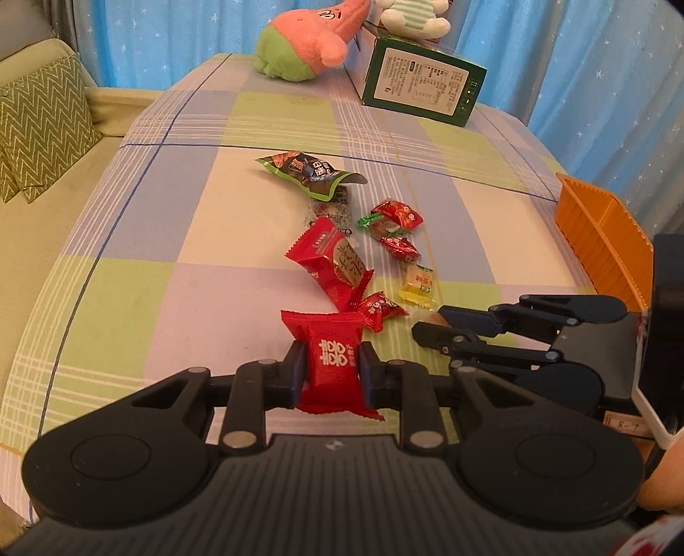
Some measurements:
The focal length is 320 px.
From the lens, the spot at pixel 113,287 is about 210 mm away.
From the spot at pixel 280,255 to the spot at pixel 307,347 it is 132 mm.
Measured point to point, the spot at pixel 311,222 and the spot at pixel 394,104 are 342 mm apart.
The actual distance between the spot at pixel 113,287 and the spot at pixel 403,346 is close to 232 mm.
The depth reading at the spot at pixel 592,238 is 313 mm.
